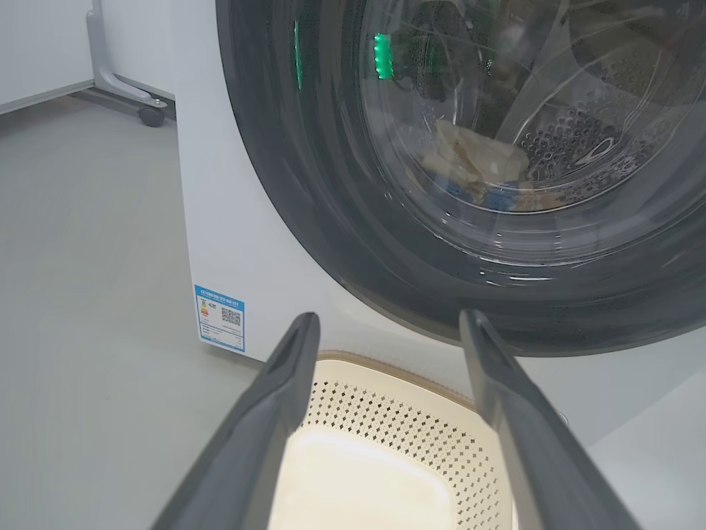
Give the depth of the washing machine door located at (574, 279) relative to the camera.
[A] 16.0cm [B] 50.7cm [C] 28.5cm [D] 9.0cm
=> C
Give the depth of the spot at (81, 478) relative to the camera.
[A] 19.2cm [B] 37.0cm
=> B
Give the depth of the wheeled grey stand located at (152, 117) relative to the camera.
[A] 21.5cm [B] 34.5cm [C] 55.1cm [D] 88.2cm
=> D
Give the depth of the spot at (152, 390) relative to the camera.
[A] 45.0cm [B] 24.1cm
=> A
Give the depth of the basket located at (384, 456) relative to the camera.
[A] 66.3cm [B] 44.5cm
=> B
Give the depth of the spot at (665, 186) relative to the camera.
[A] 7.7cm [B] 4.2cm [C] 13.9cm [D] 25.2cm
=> D
